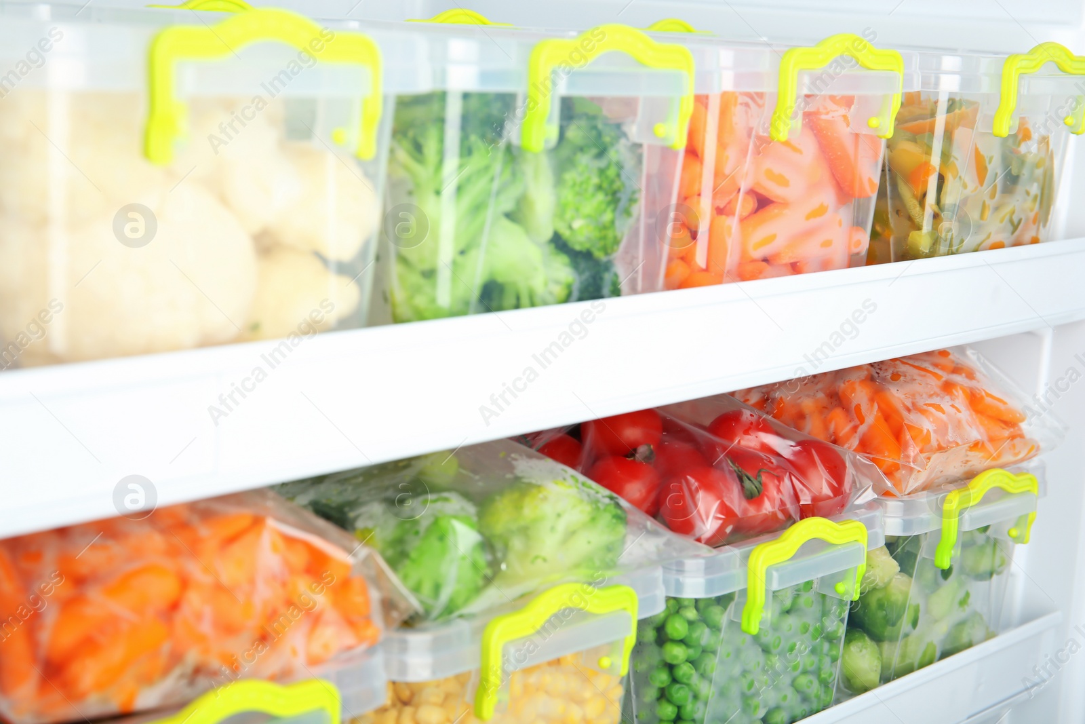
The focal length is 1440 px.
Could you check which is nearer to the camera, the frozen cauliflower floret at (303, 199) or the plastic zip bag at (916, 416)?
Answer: the frozen cauliflower floret
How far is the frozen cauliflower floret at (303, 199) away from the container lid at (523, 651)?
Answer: 208 mm
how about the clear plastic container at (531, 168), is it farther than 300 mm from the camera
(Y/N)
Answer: Y
